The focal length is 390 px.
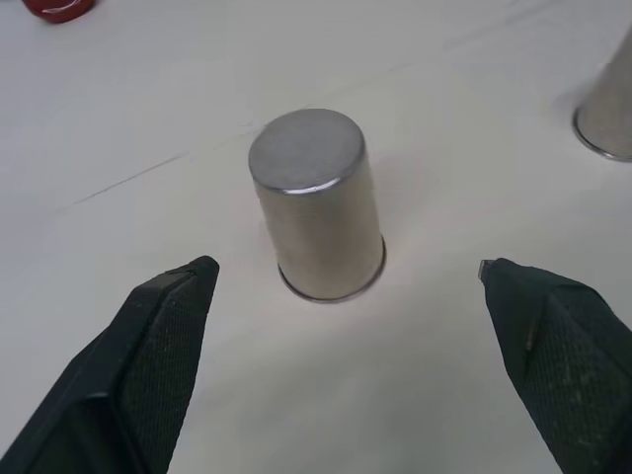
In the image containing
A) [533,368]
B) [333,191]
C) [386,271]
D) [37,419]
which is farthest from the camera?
[386,271]

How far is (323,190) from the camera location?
14.5 cm

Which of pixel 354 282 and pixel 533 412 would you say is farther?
pixel 354 282

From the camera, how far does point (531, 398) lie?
0.077m

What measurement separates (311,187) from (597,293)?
0.096m

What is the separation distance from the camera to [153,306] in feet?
0.230

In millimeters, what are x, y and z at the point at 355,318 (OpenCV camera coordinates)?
(19, 39, 190)

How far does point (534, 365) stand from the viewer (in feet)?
0.248

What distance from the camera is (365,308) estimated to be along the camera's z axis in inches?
7.54

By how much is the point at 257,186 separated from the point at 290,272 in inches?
1.98

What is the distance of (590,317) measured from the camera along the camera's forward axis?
0.215ft

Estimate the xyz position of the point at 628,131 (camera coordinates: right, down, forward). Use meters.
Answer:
(0.169, -0.058, 0.208)

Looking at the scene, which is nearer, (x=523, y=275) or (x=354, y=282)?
(x=523, y=275)

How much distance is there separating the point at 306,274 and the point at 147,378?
0.121 metres

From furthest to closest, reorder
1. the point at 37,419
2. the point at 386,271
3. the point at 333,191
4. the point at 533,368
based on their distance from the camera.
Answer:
the point at 386,271 → the point at 333,191 → the point at 533,368 → the point at 37,419

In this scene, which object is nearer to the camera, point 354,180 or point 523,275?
point 523,275

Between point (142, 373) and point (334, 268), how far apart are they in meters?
0.121

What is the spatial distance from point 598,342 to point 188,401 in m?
0.076

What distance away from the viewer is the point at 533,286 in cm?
7.7

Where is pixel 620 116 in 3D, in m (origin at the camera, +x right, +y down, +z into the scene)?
(0.164, -0.066, 0.207)

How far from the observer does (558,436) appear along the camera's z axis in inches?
2.73

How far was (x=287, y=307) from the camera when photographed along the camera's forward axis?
7.78 inches
